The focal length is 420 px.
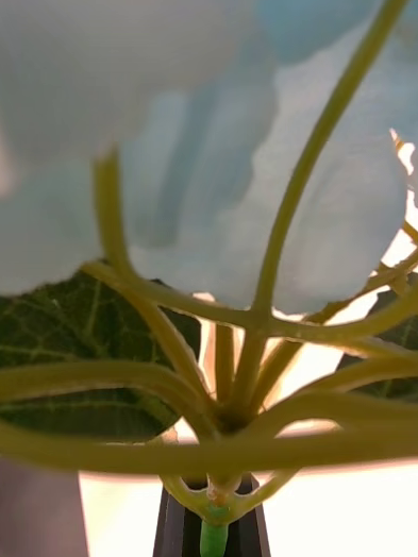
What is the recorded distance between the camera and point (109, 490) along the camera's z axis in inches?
21.50

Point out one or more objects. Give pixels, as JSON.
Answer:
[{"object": "held blue flower", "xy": [219, 130]}]

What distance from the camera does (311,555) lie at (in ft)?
1.13

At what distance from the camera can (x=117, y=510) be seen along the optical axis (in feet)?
1.70

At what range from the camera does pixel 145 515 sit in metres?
0.48

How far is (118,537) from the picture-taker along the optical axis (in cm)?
49.6
